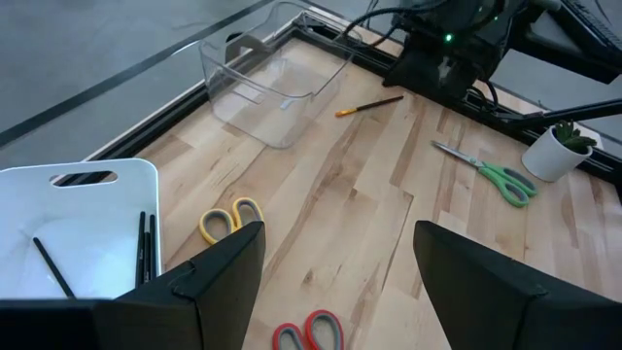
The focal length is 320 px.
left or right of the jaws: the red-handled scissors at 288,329 Left.
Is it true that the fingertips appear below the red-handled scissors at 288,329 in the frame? No.
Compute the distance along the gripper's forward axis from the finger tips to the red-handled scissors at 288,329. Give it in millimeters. 150 millimeters.
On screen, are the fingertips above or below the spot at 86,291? Above.
